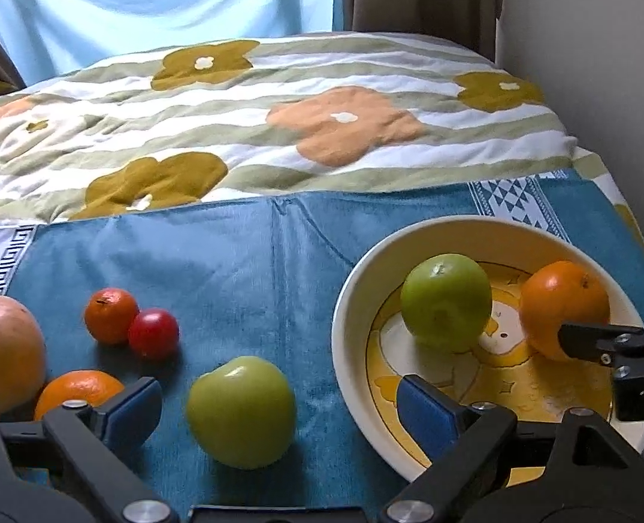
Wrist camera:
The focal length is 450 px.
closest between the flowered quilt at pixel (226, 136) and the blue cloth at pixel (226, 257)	blue cloth
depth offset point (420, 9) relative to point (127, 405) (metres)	1.140
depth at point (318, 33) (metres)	1.150
